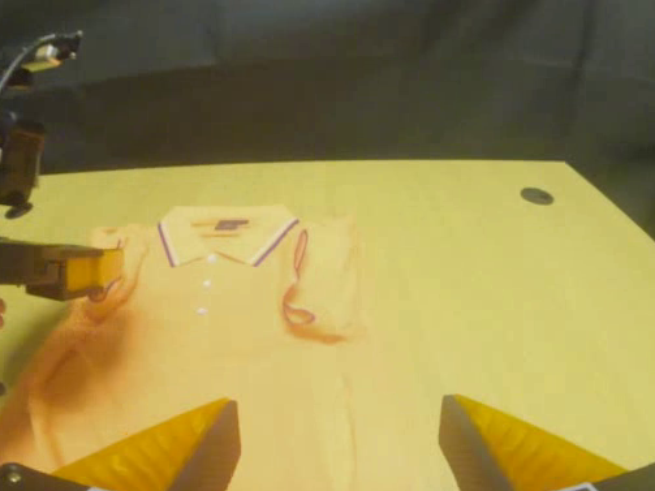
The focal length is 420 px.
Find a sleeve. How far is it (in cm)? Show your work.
Pixel: (320, 266)
Edge pixels: (283, 279), (358, 278)
Apparent size = √((358 − 283)² + (279 − 278)²) = 75 px
Physical size ≈ 7.3 cm
Depth = focal length × physical size ÷ apparent size = 420 × 7.3 ÷ 75 = 40.9 cm
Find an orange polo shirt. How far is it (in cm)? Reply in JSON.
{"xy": [228, 318], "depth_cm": 36.3}
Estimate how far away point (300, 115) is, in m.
0.648
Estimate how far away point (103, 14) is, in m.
0.533
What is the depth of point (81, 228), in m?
0.498
